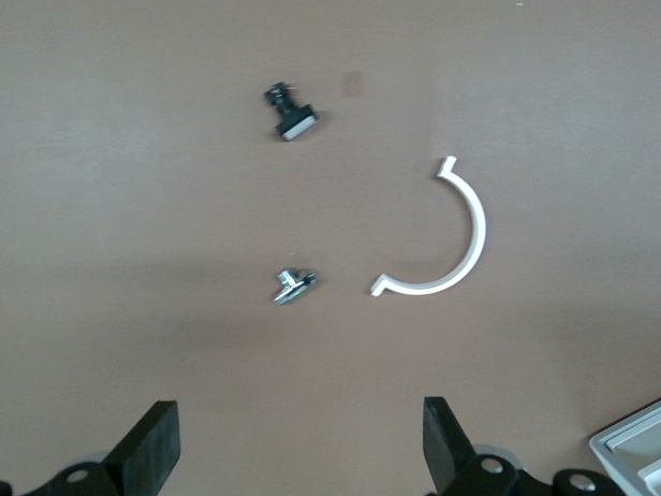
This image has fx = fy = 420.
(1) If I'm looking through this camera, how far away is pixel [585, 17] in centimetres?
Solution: 48.7 cm.
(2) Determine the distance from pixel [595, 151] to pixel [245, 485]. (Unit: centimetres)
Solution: 65.0 cm.
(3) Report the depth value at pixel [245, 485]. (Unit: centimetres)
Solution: 59.5 cm.
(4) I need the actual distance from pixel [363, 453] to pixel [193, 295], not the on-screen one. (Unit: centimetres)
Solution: 32.3 cm.
